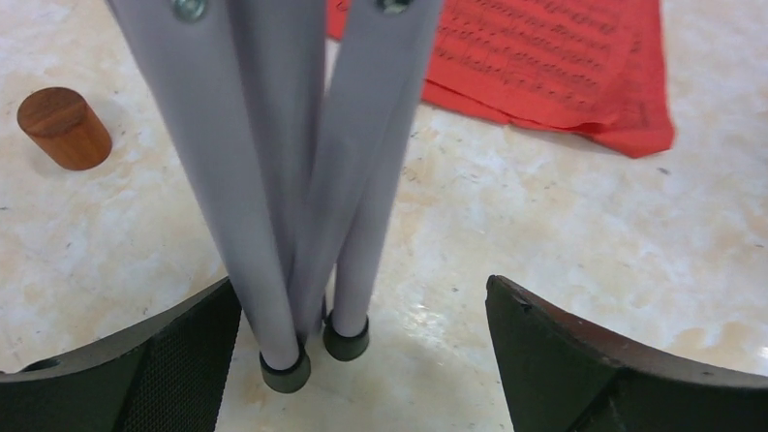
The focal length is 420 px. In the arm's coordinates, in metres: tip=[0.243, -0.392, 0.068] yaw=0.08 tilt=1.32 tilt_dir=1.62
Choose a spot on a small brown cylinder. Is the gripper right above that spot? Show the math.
Small brown cylinder: at (59, 121)
Going straight down, the gripper lands at: (364, 286)
Offset right in the image ≈ -0.137 m
Offset up in the image ≈ 0.080 m
Image right, in the arm's axes = (cos(yaw), sin(yaw)) = (cos(0.08), sin(0.08)) = (0.997, 0.080)
Image up, in the arm's axes = (-sin(yaw), cos(yaw)) = (-0.080, 0.997)
Move = offset right × image right + offset up × image up = -0.137 × (0.997, 0.080) + 0.080 × (-0.080, 0.997) = (-0.143, 0.069) m
Goal = tip + move = (0.243, -0.392) + (-0.143, 0.069) = (0.100, -0.323) m
Length of the move = √((-0.143)² + 0.069²) = 0.159 m
Lined up (within 0.02 m)? 0.159 ≥ 0.02, so no
